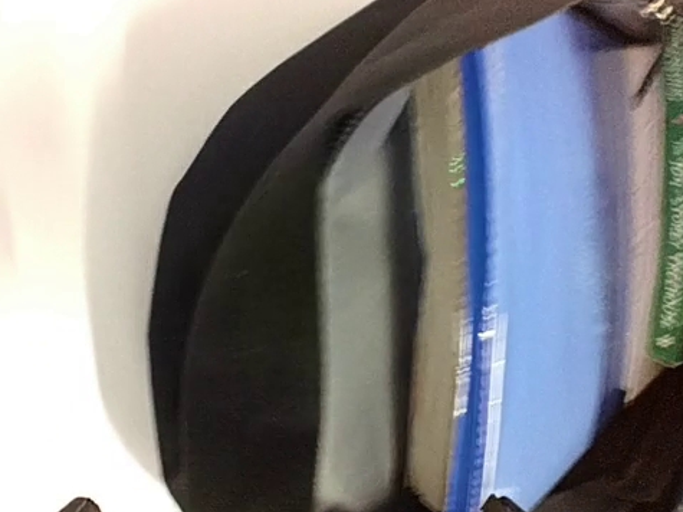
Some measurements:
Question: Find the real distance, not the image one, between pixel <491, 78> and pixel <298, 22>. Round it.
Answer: about 0.07 m

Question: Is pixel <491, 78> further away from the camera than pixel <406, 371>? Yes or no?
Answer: no

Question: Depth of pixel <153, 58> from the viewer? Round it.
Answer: about 0.14 m

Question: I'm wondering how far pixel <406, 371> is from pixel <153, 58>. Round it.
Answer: about 0.15 m

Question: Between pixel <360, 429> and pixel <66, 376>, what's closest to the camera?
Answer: pixel <66, 376>

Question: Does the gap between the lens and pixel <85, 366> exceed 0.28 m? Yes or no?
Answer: no

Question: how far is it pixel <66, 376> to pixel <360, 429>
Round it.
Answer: about 0.12 m

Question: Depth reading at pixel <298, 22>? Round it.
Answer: about 0.16 m

